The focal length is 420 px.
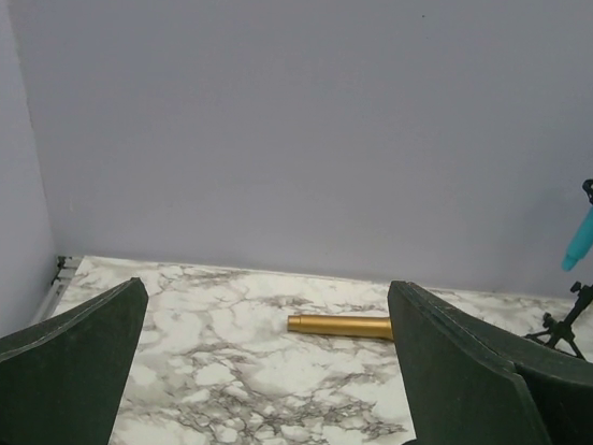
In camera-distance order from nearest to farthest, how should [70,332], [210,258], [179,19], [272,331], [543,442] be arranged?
[543,442]
[70,332]
[179,19]
[272,331]
[210,258]

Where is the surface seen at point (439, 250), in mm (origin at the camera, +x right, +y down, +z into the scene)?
(293, 59, 864)

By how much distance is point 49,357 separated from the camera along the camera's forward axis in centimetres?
8.7

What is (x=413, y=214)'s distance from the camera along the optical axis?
2.662ft

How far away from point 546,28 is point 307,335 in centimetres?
60.8

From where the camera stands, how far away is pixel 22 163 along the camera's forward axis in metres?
0.634

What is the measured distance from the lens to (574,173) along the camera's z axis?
0.789 m

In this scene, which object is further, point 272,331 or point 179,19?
point 272,331

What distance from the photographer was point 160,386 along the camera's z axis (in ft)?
1.917

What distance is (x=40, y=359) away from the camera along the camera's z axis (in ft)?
0.275

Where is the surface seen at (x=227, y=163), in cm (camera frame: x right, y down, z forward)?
(-11.9, -10.0, 72.4)

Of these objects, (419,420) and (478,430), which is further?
(419,420)

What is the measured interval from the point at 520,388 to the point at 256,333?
0.663 meters

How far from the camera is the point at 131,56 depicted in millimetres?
622

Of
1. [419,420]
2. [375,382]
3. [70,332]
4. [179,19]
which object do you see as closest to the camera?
[70,332]

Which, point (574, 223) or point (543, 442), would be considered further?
point (574, 223)

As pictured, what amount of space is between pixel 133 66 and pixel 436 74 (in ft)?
1.525

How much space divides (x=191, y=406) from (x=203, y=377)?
0.051m

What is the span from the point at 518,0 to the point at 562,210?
41.5cm

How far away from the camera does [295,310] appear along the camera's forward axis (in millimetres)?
769

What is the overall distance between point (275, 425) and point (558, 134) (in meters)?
0.674

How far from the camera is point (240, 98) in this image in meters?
0.668

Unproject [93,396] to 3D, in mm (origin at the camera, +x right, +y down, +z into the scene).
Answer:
(-53, 45, 106)
